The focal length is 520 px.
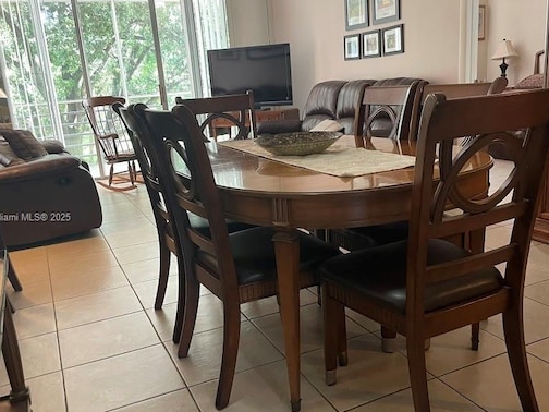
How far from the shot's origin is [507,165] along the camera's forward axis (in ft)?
18.2

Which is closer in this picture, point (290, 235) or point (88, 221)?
point (290, 235)

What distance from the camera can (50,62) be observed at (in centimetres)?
617

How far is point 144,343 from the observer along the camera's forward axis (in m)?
2.17

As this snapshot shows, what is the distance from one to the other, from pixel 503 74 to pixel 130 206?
5.91 metres

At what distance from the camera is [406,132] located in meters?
2.45

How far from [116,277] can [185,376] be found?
1266mm

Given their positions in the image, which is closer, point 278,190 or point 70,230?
point 278,190

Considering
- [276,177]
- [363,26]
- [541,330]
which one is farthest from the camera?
[363,26]

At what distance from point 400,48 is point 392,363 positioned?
3.60 metres

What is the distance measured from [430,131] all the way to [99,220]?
10.7ft

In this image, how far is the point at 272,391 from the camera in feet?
5.77

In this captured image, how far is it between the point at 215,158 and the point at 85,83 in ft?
15.8

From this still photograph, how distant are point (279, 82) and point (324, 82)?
67 centimetres

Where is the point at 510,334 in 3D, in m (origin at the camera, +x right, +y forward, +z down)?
(0.70, 1.51, 0.38)

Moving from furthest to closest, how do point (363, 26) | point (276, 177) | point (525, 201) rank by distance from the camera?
point (363, 26) > point (276, 177) > point (525, 201)

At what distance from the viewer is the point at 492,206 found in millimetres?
1350

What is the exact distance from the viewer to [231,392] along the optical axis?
1754mm

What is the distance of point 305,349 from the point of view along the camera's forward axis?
2033mm

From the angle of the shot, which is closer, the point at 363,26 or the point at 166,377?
the point at 166,377

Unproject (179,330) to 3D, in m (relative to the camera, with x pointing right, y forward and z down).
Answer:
(-0.40, 2.15, 0.52)

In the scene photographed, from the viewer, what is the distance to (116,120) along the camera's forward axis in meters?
6.31

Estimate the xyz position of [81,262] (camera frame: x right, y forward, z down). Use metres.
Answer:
(-1.24, 3.32, 0.36)
